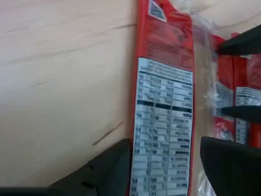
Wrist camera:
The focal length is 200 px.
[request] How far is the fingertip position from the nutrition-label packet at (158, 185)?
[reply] The Euclidean distance from the gripper fingertips to the nutrition-label packet at (158, 185) is 2.1 cm.
